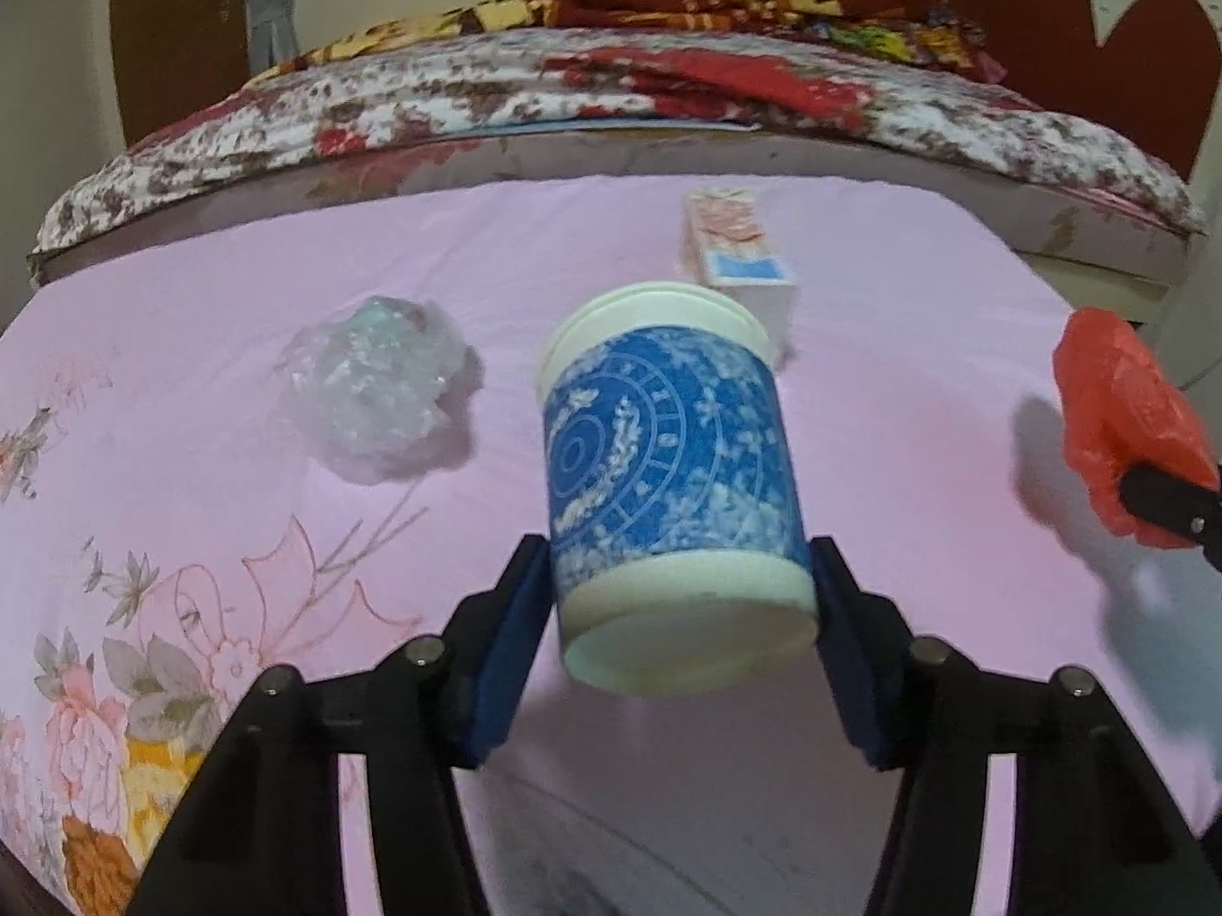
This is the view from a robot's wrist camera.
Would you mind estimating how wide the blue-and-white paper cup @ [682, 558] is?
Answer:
5.0 centimeters
